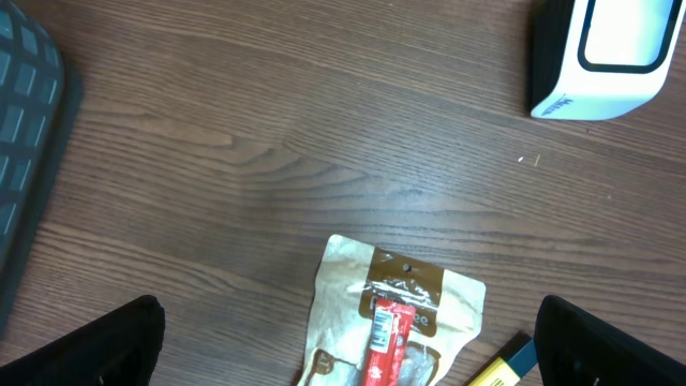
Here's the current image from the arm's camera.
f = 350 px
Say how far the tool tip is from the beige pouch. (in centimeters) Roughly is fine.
About 22 cm
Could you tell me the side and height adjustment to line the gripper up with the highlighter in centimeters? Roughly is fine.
Right 15 cm, then down 21 cm
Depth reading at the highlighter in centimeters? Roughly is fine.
About 31 cm
